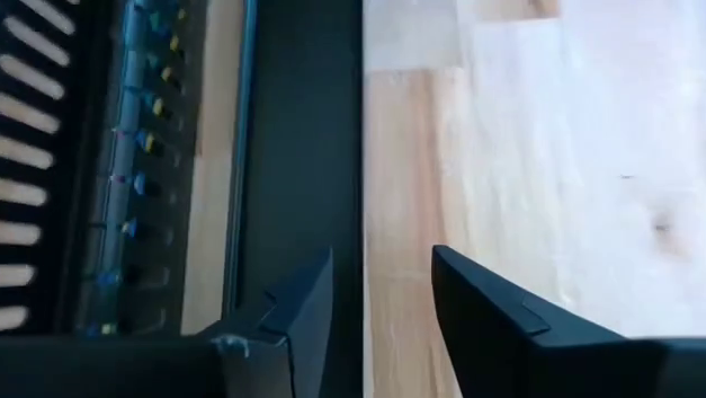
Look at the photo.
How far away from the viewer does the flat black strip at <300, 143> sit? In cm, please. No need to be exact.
about 15 centimetres
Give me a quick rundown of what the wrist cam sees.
Two black gripper fingers come in from the bottom edge, open, over a pale wood surface. On the left there's a black frame-like object with a row of rounded slots, a row of small blue and yellow bits, and a wide flat black section. The right side is mostly bare wood, with bright glare on it.
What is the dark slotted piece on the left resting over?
the light wood surface
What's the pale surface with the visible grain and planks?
It's a light wooden tabletop or similar wood surface.
